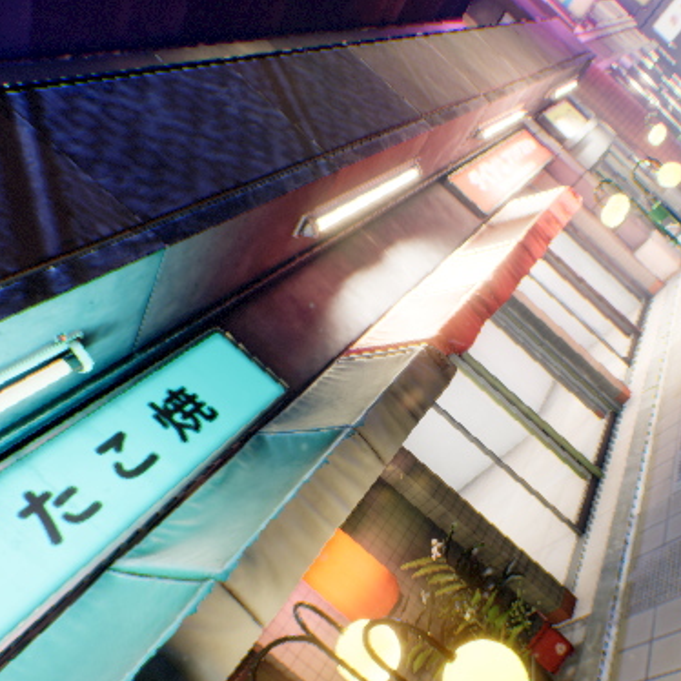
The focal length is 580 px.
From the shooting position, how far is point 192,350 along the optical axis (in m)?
4.45

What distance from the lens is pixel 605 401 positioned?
26.1ft

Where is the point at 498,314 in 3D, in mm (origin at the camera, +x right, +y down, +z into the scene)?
(2260, -336, 8206)

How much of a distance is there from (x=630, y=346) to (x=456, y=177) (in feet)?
13.5

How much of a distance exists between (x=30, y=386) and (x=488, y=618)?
3.55 m

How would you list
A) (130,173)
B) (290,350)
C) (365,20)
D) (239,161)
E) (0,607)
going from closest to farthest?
(0,607) < (130,173) < (239,161) < (290,350) < (365,20)

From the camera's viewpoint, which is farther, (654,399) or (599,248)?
(599,248)

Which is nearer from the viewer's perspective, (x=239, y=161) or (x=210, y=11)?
(x=239, y=161)

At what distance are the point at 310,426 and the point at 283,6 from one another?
7.15 meters

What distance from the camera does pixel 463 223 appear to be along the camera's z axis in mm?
8043

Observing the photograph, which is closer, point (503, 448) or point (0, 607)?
point (0, 607)

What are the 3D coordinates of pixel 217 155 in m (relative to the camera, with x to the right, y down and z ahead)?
(-0.81, -1.22, 4.34)

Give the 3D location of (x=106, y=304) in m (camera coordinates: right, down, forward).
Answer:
(-1.26, -0.16, 3.44)

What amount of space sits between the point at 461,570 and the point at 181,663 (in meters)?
2.96

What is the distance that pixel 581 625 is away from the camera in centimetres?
476

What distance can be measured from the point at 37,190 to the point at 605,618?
5050 millimetres

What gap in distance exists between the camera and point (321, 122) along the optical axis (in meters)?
5.38

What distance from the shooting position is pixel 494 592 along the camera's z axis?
4252mm

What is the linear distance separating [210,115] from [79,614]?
3433mm

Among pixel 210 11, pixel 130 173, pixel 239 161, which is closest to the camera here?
pixel 130 173

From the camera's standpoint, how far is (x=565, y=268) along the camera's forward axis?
10098 millimetres

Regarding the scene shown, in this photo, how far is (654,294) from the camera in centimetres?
1122

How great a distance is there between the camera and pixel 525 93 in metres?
9.70
